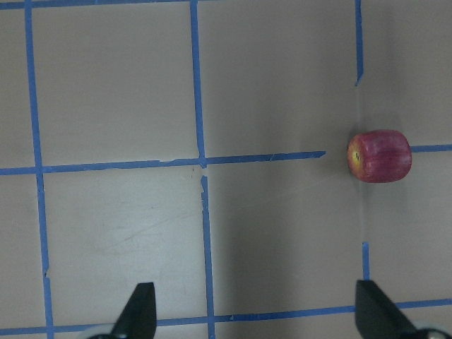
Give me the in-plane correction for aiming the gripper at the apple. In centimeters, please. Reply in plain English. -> Slide 18.1 cm to the right and 4.8 cm up.
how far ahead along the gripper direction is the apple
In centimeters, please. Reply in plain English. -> 27.4 cm ahead.
